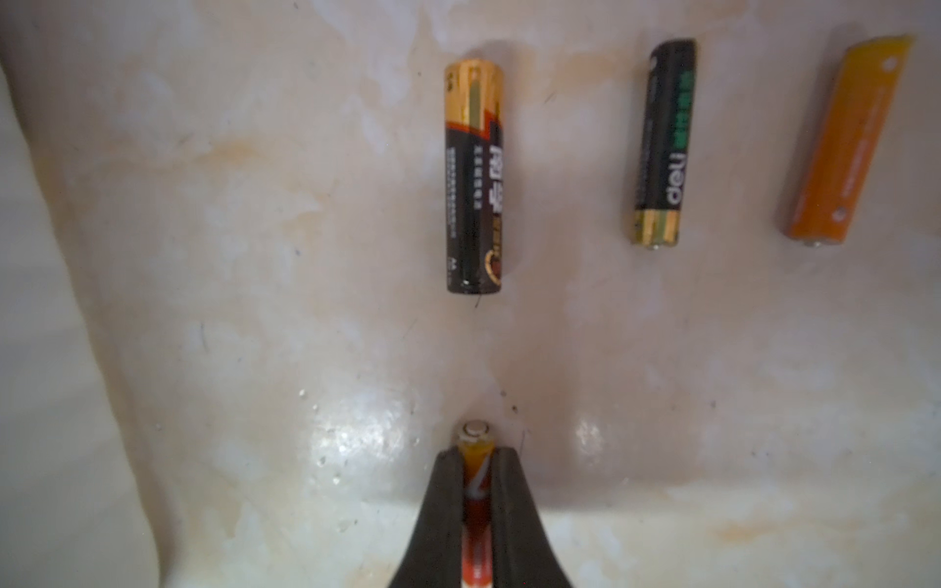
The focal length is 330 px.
### What distance is the orange battery at 475,480 from the robot's fingertips? Answer in centimeters.
0.9 centimetres

